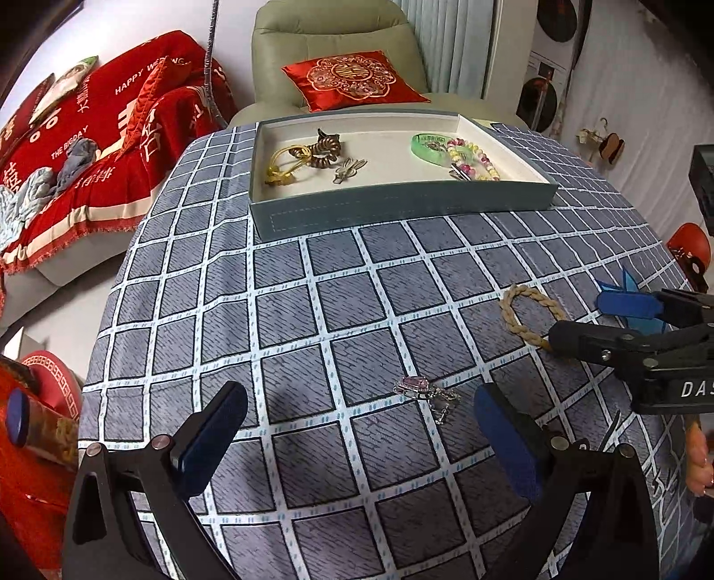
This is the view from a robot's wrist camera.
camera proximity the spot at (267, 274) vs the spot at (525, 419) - The spot at (525, 419)
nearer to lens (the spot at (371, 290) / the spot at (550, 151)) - The spot at (371, 290)
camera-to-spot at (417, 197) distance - 189 mm
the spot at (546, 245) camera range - 200 mm
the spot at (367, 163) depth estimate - 255 mm
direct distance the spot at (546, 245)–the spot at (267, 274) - 230 mm
